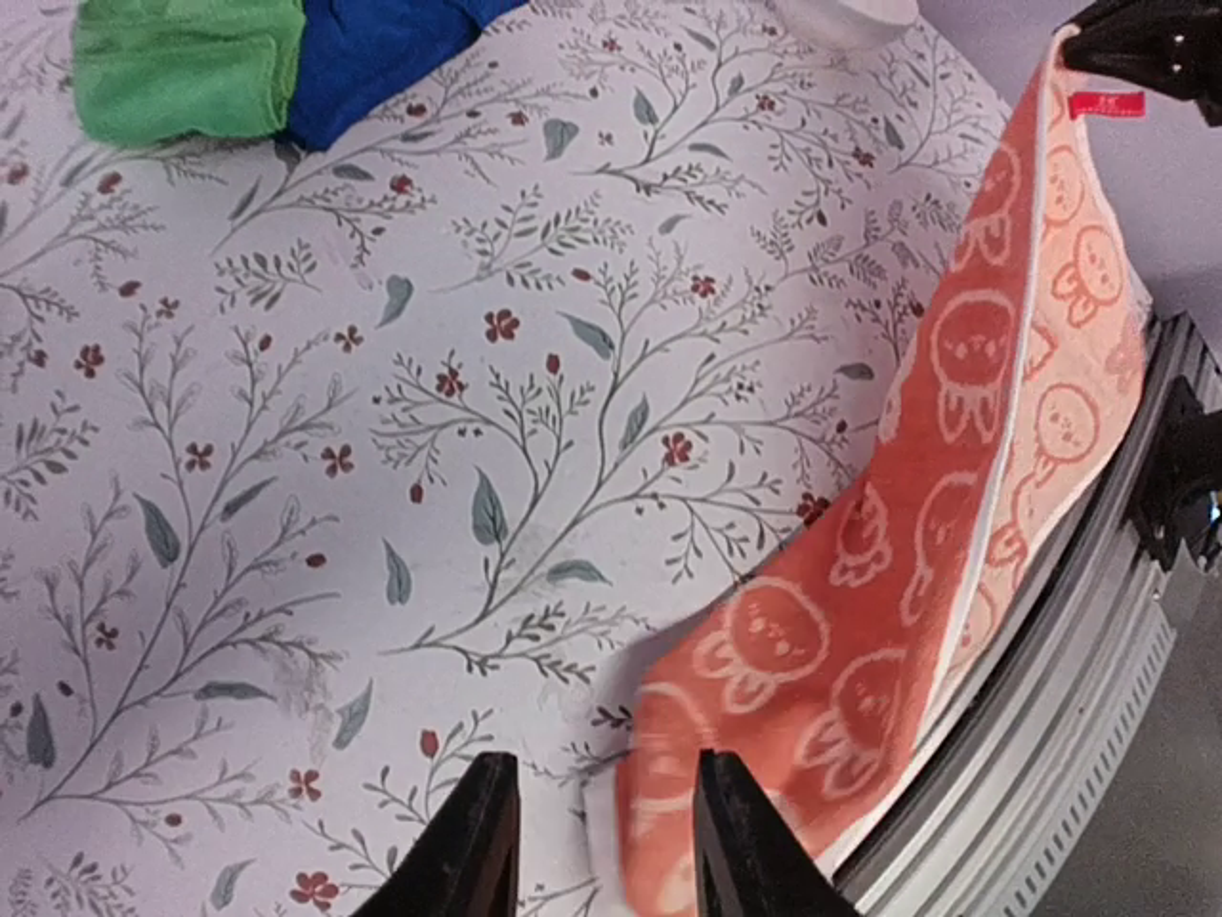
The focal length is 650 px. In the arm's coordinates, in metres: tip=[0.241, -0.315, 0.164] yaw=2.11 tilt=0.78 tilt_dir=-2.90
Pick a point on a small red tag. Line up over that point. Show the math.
Small red tag: at (1083, 104)
Spot straight below the gripper: (496, 694)
Error right in the image: about 0.254 m
Error up in the image: about 0.256 m
Image right, in the arm's axes = (cos(yaw), sin(yaw)) = (cos(2.11), sin(2.11)) = (-0.513, 0.858)
Image up, in the arm's axes = (-sin(yaw), cos(yaw)) = (-0.858, -0.513)
Move = error right * image right + error up * image up = 0.254 * (-0.513, 0.858) + 0.256 * (-0.858, -0.513) = (-0.350, 0.087) m
New position = tip + move = (0.241, -0.315) + (-0.350, 0.087) = (-0.109, -0.228) m
Distance to move = sqrt((-0.350)^2 + 0.087^2) = 0.361 m
Lined up already (within 0.02 m)? 0.361 >= 0.02, so no
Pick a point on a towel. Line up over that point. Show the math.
Towel: at (812, 673)
Spot straight below the gripper: (496, 694)
Error right in the image: about 0.121 m
Error up in the image: about 0.006 m
Image right, in the arm's axes = (cos(yaw), sin(yaw)) = (cos(2.11), sin(2.11)) = (-0.513, 0.858)
Image up, in the arm's axes = (-sin(yaw), cos(yaw)) = (-0.858, -0.513)
Move = error right * image right + error up * image up = 0.121 * (-0.513, 0.858) + 0.006 * (-0.858, -0.513) = (-0.067, 0.101) m
New position = tip + move = (0.241, -0.315) + (-0.067, 0.101) = (0.174, -0.214) m
Distance to move = sqrt((-0.067)^2 + 0.101^2) = 0.121 m
Lined up already (within 0.02 m)? 0.121 >= 0.02, so no
